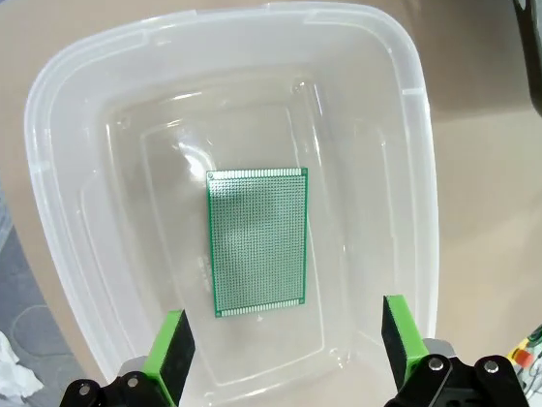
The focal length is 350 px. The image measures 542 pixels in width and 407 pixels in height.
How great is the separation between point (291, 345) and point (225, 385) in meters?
0.07

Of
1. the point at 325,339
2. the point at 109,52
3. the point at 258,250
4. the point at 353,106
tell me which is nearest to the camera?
the point at 109,52

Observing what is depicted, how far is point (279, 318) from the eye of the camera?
0.30 meters

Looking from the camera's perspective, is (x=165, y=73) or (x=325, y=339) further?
(x=325, y=339)

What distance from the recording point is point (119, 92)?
0.22 metres

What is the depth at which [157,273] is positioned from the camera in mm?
258

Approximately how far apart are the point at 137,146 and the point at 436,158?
27.2 centimetres

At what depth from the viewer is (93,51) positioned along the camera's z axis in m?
0.13

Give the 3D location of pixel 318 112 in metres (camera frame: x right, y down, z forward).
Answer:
(0.038, -0.072, 0.270)

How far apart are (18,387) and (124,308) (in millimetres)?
1481

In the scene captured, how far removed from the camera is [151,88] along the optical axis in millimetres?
229

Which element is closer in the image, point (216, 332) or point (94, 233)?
point (94, 233)

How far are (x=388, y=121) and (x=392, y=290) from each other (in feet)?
0.43

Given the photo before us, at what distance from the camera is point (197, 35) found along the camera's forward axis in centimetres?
15.6

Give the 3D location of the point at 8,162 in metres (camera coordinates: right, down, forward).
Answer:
(-0.196, -0.032, 0.208)

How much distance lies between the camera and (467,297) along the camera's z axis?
38.3cm

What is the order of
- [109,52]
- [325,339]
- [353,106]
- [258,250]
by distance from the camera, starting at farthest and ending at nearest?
[325,339] → [258,250] → [353,106] → [109,52]

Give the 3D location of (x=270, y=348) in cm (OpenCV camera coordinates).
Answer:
(-0.1, 13.3, 30.3)

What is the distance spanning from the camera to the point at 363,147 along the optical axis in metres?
0.25

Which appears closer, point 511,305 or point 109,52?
point 109,52

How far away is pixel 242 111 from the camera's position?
0.25 meters

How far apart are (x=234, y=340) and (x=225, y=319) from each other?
24mm

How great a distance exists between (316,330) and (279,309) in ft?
0.16
